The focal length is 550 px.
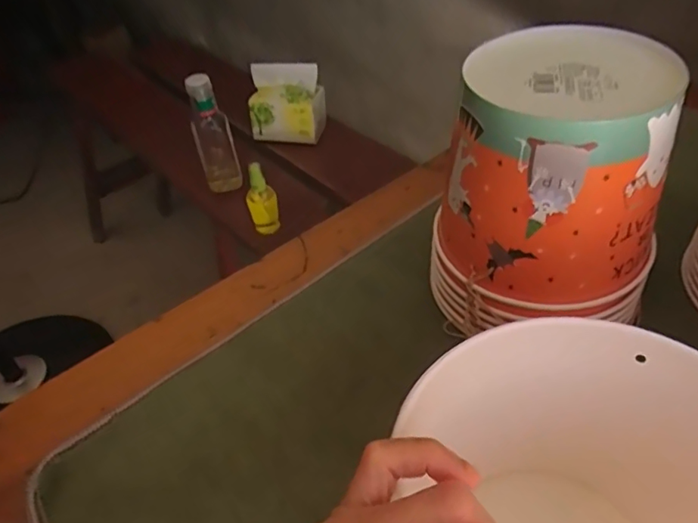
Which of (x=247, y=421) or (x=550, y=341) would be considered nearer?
(x=550, y=341)

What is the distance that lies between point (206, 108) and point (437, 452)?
0.785 m

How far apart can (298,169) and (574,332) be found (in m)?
0.969

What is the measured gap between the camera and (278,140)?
43.16 inches

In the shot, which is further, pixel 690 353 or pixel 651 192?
pixel 651 192

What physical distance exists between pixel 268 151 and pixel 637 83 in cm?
85.8

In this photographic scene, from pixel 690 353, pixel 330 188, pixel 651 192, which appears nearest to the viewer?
pixel 690 353

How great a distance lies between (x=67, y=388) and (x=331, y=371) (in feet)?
0.689

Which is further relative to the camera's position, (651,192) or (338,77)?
(338,77)

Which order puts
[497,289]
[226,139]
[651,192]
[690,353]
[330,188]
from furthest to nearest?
1. [330,188]
2. [226,139]
3. [497,289]
4. [651,192]
5. [690,353]

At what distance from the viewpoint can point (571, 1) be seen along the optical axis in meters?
0.883

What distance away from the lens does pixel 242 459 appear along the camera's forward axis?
374 millimetres

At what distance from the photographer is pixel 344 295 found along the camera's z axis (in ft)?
1.570

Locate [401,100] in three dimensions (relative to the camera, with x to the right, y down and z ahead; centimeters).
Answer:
(12.7, -39.2, 132.9)

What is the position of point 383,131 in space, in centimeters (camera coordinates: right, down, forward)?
(8.8, -33.1, 138.3)

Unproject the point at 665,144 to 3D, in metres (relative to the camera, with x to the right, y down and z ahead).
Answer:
(0.186, -0.069, 0.320)

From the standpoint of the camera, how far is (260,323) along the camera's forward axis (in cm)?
45.5

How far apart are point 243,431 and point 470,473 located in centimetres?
22.2

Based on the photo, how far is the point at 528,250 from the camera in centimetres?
35.4

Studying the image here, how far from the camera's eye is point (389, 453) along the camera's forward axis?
21.1cm

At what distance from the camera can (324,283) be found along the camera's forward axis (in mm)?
487

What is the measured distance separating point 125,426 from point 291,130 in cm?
76.8

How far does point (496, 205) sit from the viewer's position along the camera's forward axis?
1.144ft
